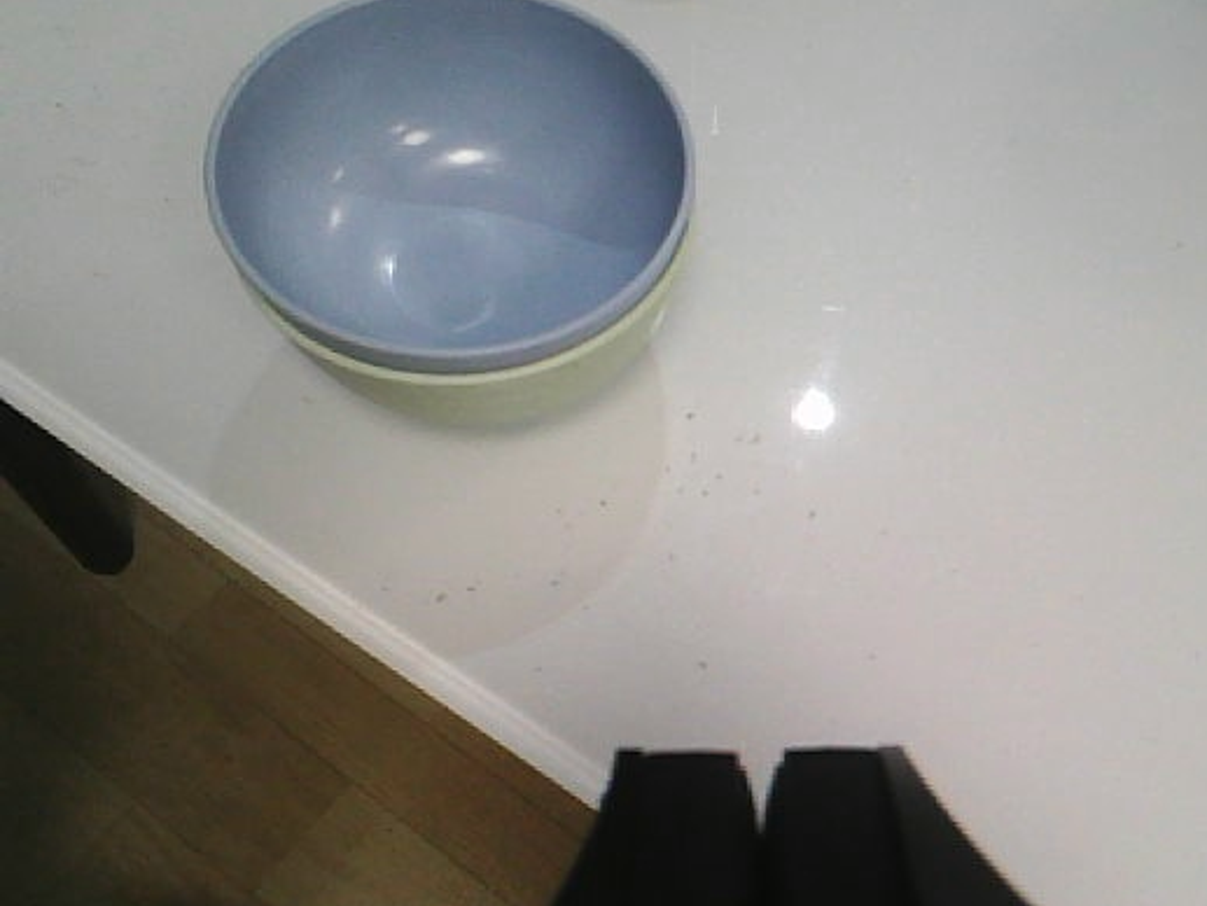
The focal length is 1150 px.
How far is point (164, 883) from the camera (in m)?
1.038
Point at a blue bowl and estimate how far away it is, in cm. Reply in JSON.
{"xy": [449, 173], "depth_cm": 38.3}
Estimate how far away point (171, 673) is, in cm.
112.8
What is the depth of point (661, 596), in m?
0.341
